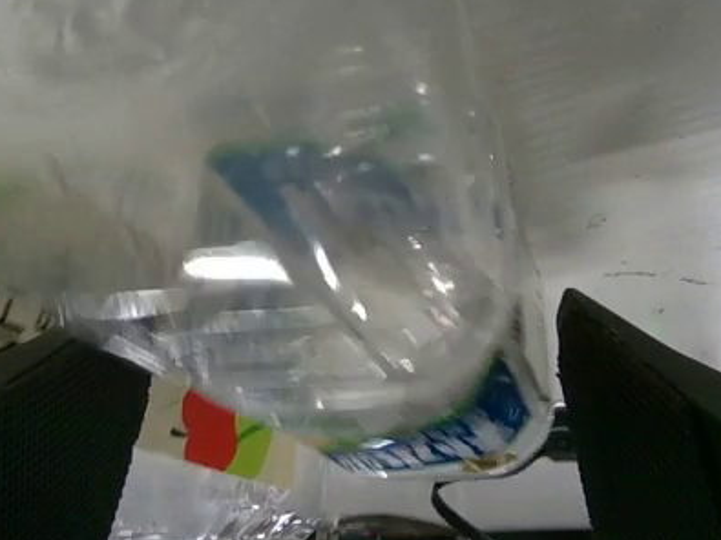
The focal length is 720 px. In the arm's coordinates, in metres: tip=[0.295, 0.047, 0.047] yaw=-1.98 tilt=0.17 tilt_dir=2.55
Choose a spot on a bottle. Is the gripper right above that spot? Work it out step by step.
Bottle: at (187, 2)
Going straight down, the gripper lands at: (357, 302)
Gap right in the image: about -0.028 m
Gap up in the image: about 0.053 m
Image right, in the arm's axes = (cos(yaw), sin(yaw)) = (cos(-1.98), sin(-1.98)) = (-0.398, -0.917)
Image up, in the arm's axes = (-sin(yaw), cos(yaw)) = (0.917, -0.398)
Move = gap right * image right + gap up * image up = -0.028 * (-0.398, -0.917) + 0.053 * (0.917, -0.398) = (0.060, 0.005) m
Target = tip + move = (0.295, 0.047) + (0.060, 0.005) = (0.355, 0.052) m
Distance to move = sqrt(0.060^2 + 0.005^2) = 0.060 m
Lined up (within 0.02 m)? 0.060 >= 0.02, so no
